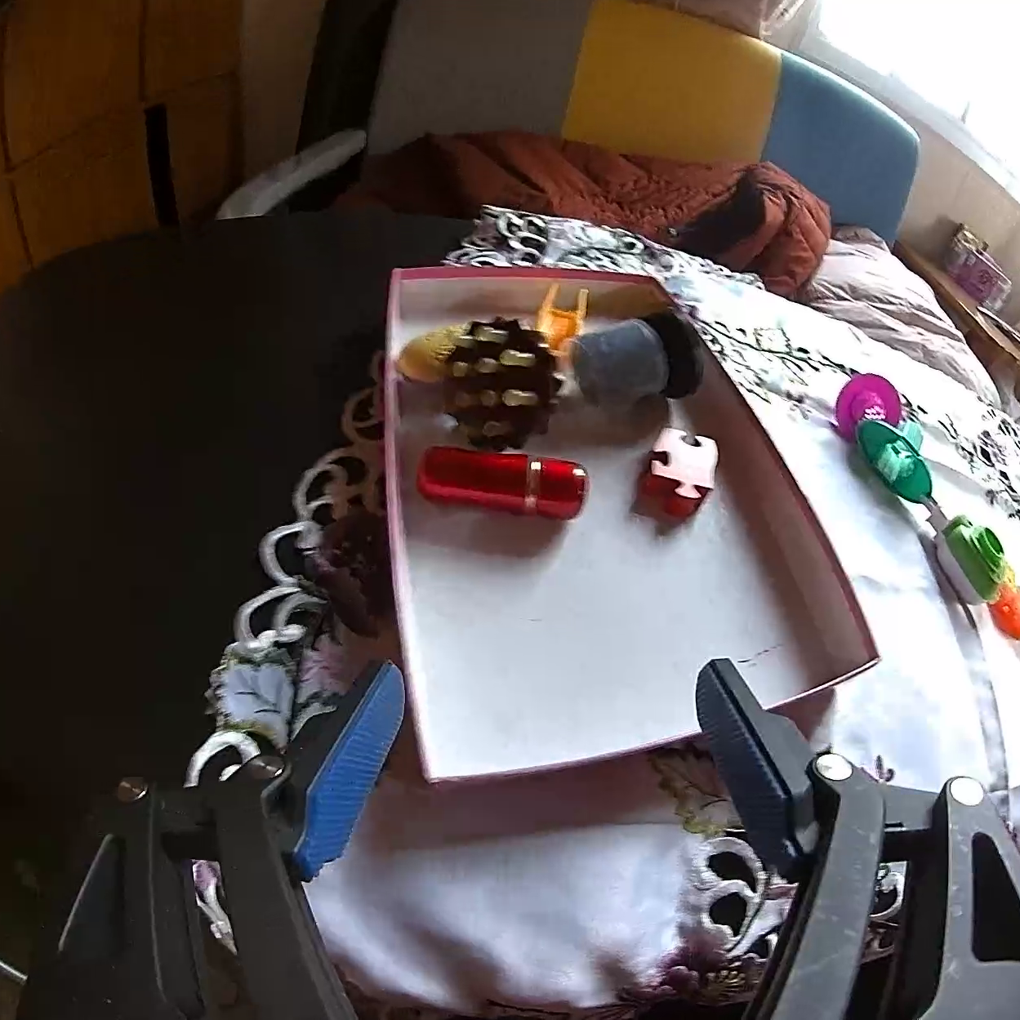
### Seen from the camera, does reaching the orange clip from its left put the hand between the magenta disc and the orange clip?
no

### To centre the magenta disc in a zoomed-in view, which direction should the view window pan, right or left?
right

